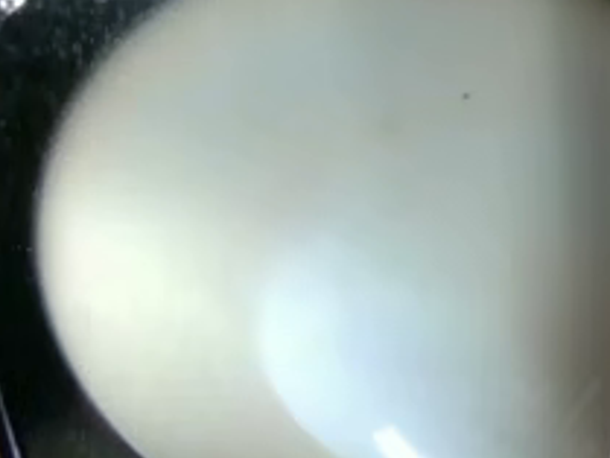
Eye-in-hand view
Guess how far the spot at pixel [599, 118] is from the lens.
6.8 centimeters

Guess how far the spot at pixel [199, 94] is from the lens.
7.1 centimeters

Guess how far the spot at pixel [36, 360] is from the lens.
8.1 centimeters

Guess how far the spot at pixel [596, 246] is from the lens.
7.1 centimeters

Guess how far the spot at pixel [129, 33] is from the lens.
7.0 centimeters

